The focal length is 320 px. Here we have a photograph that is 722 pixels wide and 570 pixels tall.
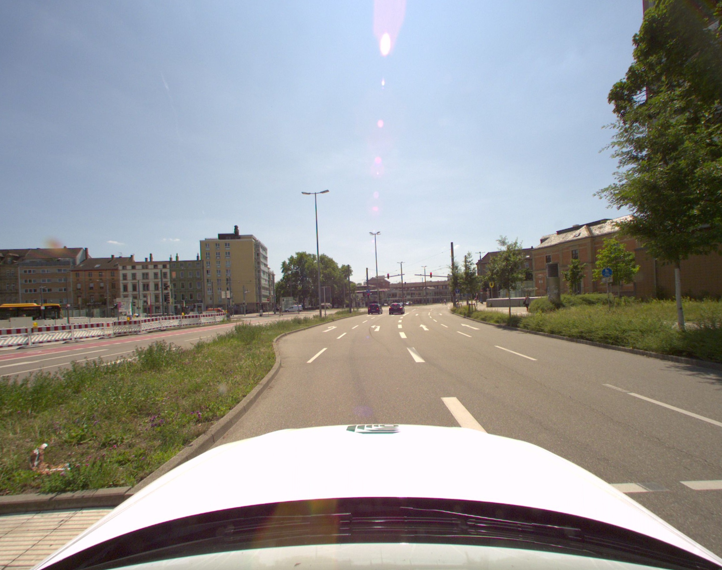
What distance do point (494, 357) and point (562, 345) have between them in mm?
3649

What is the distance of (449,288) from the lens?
143ft

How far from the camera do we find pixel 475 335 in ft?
48.1

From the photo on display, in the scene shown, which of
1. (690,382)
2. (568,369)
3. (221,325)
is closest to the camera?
(690,382)

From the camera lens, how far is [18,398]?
458 centimetres

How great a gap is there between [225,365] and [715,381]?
33.0 feet

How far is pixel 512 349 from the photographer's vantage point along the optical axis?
1008 cm

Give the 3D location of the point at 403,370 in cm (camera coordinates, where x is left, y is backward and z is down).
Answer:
(-98, -720, 194)

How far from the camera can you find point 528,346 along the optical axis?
1052cm

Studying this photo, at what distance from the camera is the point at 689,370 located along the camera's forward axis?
6494 millimetres

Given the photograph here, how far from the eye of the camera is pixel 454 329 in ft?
58.9

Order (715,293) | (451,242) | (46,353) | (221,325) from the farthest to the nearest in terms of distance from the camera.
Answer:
(451,242), (221,325), (715,293), (46,353)

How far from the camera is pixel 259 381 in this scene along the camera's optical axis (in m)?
5.96

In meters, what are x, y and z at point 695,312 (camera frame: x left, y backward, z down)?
(-16.83, -15.63, 1.38)

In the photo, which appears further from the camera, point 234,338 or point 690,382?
point 234,338

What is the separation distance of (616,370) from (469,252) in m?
26.0

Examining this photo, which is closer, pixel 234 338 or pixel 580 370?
pixel 580 370

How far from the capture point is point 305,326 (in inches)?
853

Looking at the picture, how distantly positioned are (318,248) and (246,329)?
16.4 metres

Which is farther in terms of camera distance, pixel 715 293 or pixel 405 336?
pixel 715 293

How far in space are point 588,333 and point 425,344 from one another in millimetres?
5431

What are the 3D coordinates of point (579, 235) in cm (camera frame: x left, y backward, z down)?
(-3856, -5628, -855)

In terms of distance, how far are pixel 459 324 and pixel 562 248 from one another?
159 ft
